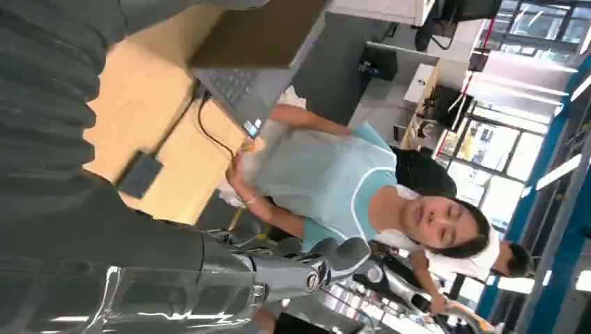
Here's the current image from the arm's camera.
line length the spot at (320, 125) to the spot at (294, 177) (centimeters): 19.8
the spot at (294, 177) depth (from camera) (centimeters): 97.6
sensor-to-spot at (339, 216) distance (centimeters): 91.7
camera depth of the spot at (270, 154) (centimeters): 103.0
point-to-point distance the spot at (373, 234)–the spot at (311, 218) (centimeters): 19.2
